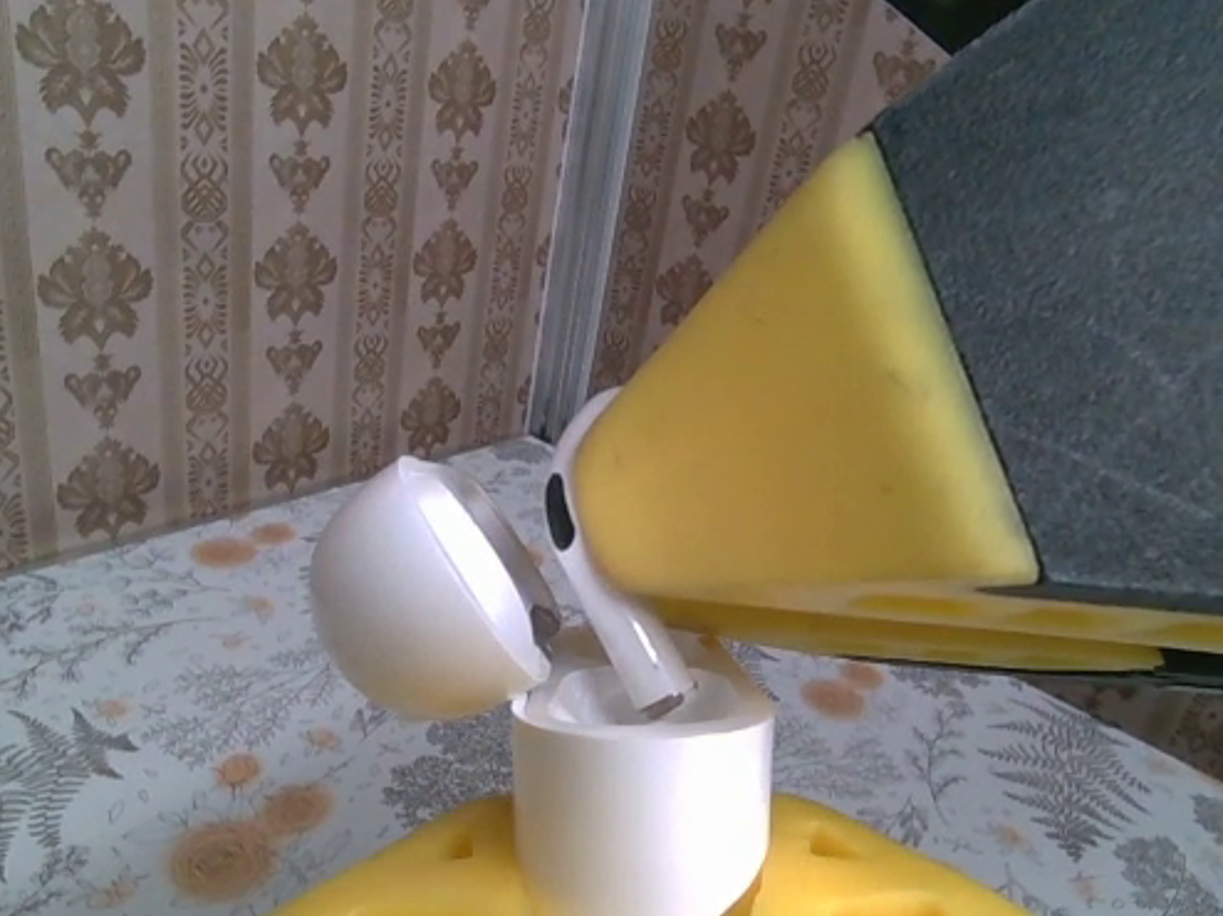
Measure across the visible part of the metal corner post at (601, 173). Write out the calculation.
Real size ~ 5.6 cm
Edges: (563, 168), (625, 177)
Apparent size = sqrt((625 - 563)**2 + (177 - 168)**2) = 63 px
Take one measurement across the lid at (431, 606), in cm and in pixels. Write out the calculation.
Real size ~ 1.9 cm
Edges: (354, 500), (501, 702)
Apparent size = sqrt((501 - 354)**2 + (702 - 500)**2) = 250 px
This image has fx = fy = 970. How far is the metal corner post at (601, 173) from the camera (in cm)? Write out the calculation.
Depth = focal length * real size / apparent size = 970 * 5.6 / 63 = 86.2 cm
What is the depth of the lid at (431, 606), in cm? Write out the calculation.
Depth = focal length * real size / apparent size = 970 * 1.9 / 250 = 7.4 cm
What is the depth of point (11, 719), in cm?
47.3
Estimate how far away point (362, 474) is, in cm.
80.2
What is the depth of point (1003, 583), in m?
0.06
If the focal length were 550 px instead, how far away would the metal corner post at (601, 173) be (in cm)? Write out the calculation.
Depth = focal length * real size / apparent size = 550 * 5.6 / 63 = 48.9 cm
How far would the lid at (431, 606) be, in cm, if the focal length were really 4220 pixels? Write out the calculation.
Depth = focal length * real size / apparent size = 4220 * 1.9 / 250 = 32.1 cm
